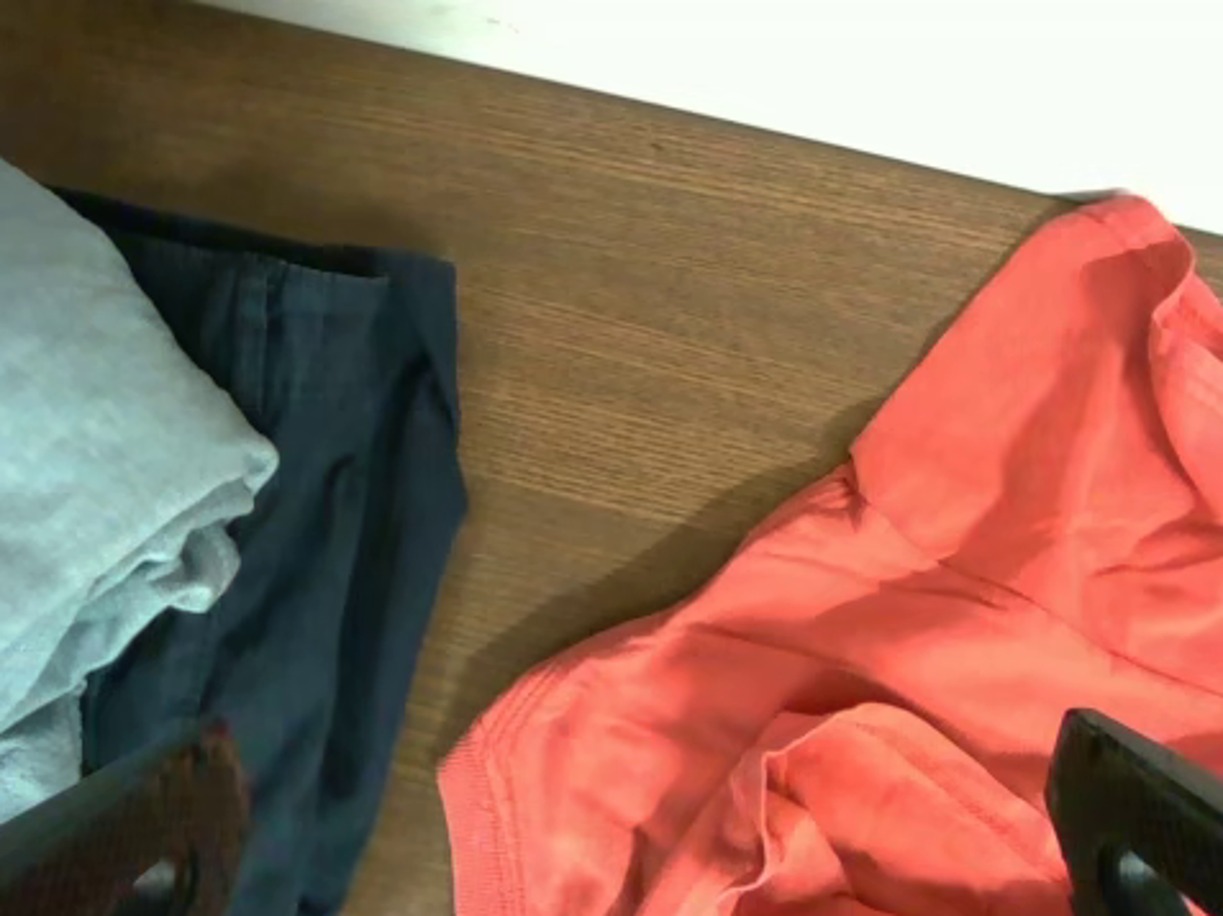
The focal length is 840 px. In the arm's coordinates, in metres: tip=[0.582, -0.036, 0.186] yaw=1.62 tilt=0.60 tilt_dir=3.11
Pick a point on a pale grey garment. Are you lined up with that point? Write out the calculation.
Pale grey garment: pixel (49, 463)
Spot straight below the gripper: (621, 648)
Gap right in the picture ~ -0.138 m
Gap up in the picture ~ 0.048 m
Picture right, in the arm's axes = (cos(yaw), sin(yaw)) = (cos(1.62), sin(1.62)) = (-0.049, 0.999)
Picture up, in the arm's axes = (-sin(yaw), cos(yaw)) = (-0.999, -0.049)
Move = gap right * picture right + gap up * picture up = -0.138 * (-0.049, 0.999) + 0.048 * (-0.999, -0.049) = (-0.041, -0.140) m
Target = tip + move = (0.582, -0.036) + (-0.041, -0.140) = (0.541, -0.176) m
Distance to move = sqrt((-0.041)**2 + (-0.140)**2) = 0.146 m
Lined up (within 0.02 m)? 0.146 >= 0.02, so no
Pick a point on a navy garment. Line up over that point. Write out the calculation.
Navy garment: pixel (319, 324)
Spot straight below the gripper: (621, 648)
Gap right in the picture ~ -0.089 m
Gap up in the picture ~ 0.095 m
Picture right, in the arm's axes = (cos(yaw), sin(yaw)) = (cos(1.62), sin(1.62)) = (-0.049, 0.999)
Picture up, in the arm's axes = (-sin(yaw), cos(yaw)) = (-0.999, -0.049)
Move = gap right * picture right + gap up * picture up = -0.089 * (-0.049, 0.999) + 0.095 * (-0.999, -0.049) = (-0.091, -0.094) m
Target = tip + move = (0.582, -0.036) + (-0.091, -0.094) = (0.491, -0.130) m
Distance to move = sqrt((-0.091)**2 + (-0.094)**2) = 0.131 m
Lined up before moving (within 0.02 m)? 0.131 >= 0.02, so no
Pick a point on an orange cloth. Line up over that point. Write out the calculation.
Orange cloth: pixel (1116, 529)
Spot straight below the gripper: (621, 648)
Gap right in the picture ~ 0.171 m
Gap up in the picture ~ 0.041 m
Picture right, in the arm's axes = (cos(yaw), sin(yaw)) = (cos(1.62), sin(1.62)) = (-0.049, 0.999)
Picture up, in the arm's axes = (-sin(yaw), cos(yaw)) = (-0.999, -0.049)
Move = gap right * picture right + gap up * picture up = 0.171 * (-0.049, 0.999) + 0.041 * (-0.999, -0.049) = (-0.049, 0.169) m
Target = tip + move = (0.582, -0.036) + (-0.049, 0.169) = (0.533, 0.133) m
Distance to move = sqrt((-0.049)**2 + 0.169**2) = 0.176 m
Lined up before moving (within 0.02 m)? 0.176 >= 0.02, so no
